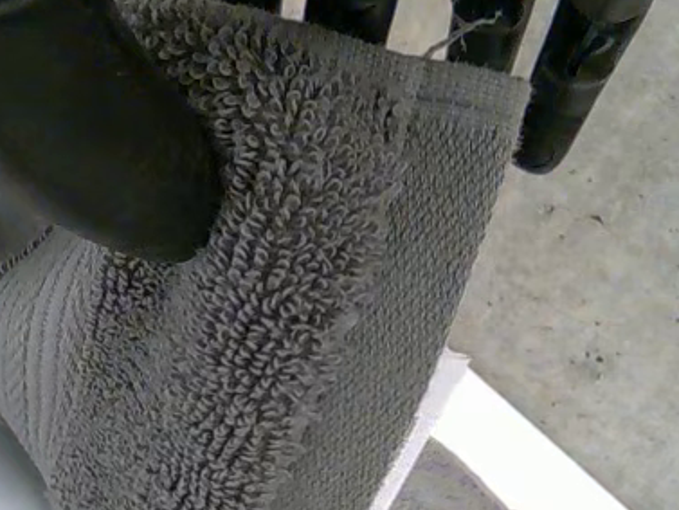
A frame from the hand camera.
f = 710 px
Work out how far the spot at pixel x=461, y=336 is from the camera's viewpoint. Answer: 67.0 cm
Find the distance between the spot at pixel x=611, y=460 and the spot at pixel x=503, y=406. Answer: 9.3 cm
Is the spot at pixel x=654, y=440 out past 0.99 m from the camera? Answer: no
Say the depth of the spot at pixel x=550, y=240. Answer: 64.2 cm
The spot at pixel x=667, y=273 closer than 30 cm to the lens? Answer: no
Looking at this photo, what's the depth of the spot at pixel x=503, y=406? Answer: 61.7 cm
